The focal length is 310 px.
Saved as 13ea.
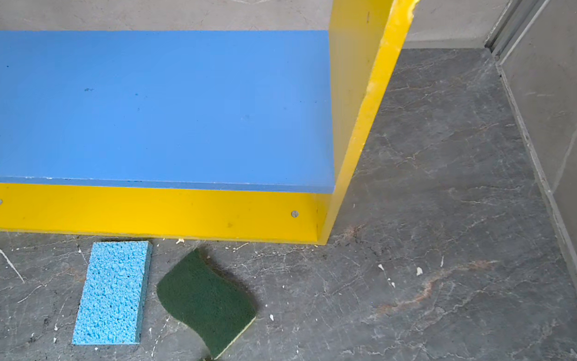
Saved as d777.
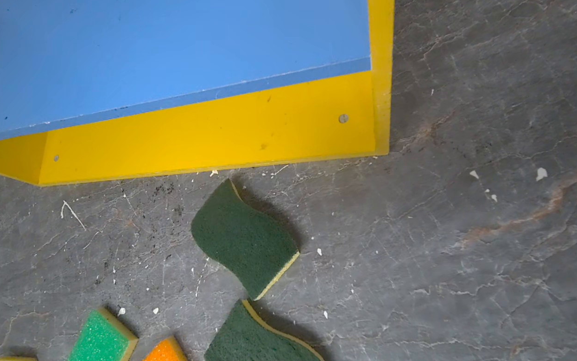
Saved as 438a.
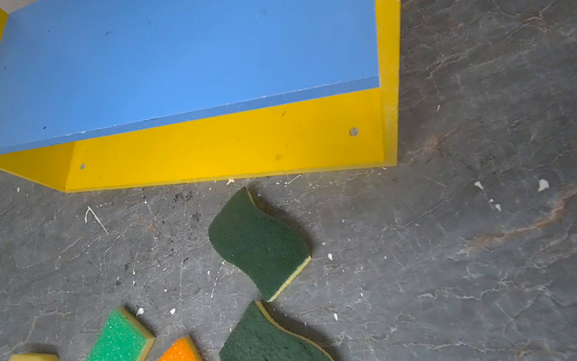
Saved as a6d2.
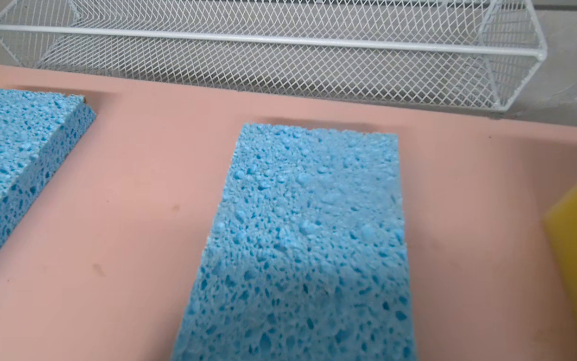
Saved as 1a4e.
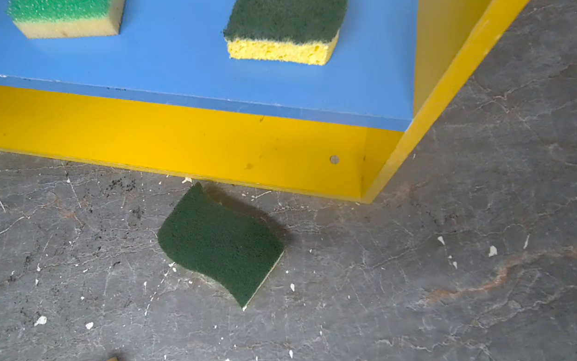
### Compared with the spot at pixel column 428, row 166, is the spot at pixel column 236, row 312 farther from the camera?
No

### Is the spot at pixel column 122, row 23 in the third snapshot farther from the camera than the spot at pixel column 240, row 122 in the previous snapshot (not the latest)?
Yes

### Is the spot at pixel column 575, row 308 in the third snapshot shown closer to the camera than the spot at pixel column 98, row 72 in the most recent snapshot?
No

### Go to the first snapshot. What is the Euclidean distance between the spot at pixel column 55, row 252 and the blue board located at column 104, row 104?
About 21.6 centimeters

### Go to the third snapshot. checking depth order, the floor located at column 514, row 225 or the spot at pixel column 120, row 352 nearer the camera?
The floor located at column 514, row 225

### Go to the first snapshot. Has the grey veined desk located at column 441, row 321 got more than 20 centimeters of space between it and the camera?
Yes

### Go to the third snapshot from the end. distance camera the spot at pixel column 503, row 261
About 28.2 centimeters

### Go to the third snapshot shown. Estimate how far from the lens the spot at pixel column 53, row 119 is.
About 32.2 centimeters

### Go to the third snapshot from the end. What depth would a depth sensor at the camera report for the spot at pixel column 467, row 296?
About 28.0 centimeters

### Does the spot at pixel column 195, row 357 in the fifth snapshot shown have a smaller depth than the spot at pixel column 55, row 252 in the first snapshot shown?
Yes

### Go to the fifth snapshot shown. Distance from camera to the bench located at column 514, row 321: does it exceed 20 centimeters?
Yes

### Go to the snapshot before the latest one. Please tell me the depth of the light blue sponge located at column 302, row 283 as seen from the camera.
About 10.0 centimeters

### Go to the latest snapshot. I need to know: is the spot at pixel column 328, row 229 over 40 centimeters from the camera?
No

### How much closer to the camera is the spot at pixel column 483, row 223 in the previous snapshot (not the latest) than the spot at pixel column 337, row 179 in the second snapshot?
18.9 centimeters

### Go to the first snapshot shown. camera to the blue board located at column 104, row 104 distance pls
About 33.4 centimeters

